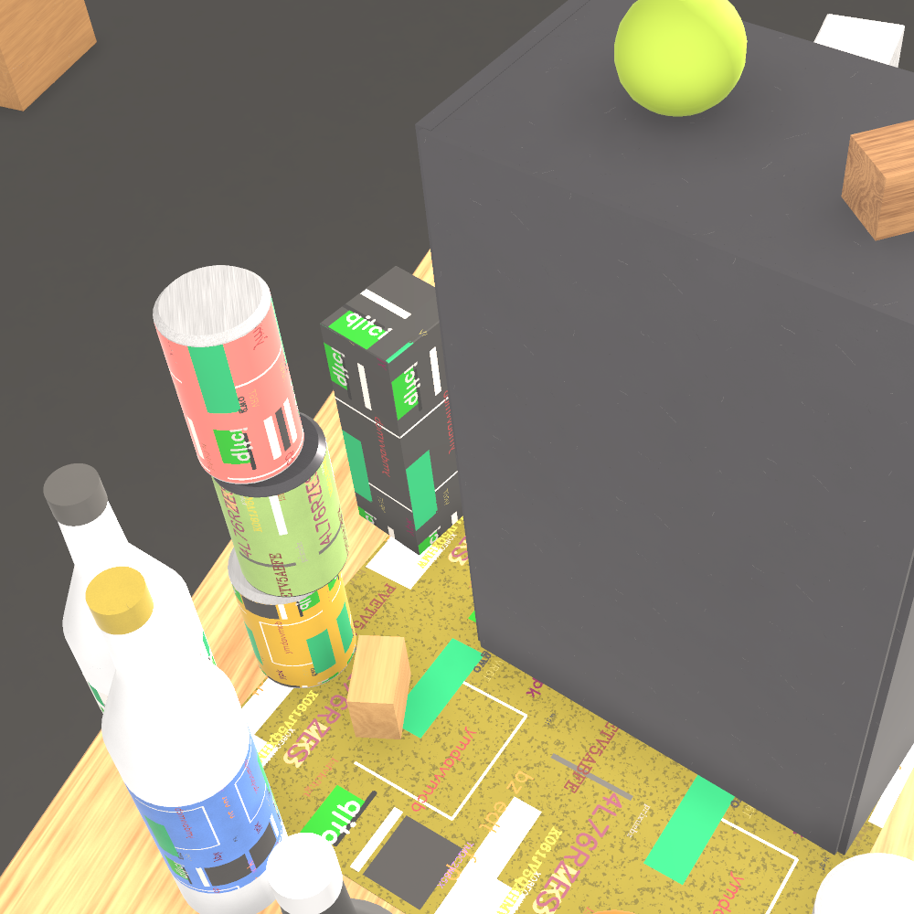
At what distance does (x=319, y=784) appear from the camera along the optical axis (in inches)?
37.56

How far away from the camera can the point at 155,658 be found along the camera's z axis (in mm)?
723

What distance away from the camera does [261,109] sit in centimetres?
309.1

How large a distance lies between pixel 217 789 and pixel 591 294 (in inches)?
13.64

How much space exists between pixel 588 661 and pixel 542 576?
7.6 centimetres

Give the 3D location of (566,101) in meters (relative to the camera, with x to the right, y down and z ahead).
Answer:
(0.054, -0.176, 0.696)

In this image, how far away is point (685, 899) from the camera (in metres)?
0.879

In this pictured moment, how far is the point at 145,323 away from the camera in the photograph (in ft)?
8.676

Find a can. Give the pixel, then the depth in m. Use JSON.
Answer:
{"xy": [230, 372], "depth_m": 0.774}

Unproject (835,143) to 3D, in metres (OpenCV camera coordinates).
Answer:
(0.177, -0.147, 0.656)

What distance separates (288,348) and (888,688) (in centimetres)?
192.3

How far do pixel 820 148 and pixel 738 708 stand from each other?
355 millimetres

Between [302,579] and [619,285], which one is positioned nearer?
[619,285]

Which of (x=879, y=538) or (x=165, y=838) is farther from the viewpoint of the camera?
(x=165, y=838)

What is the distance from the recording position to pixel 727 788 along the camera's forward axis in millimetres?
923

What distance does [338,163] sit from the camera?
2.934 m

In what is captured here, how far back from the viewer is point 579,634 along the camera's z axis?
0.914m

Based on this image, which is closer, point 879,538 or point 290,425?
point 879,538
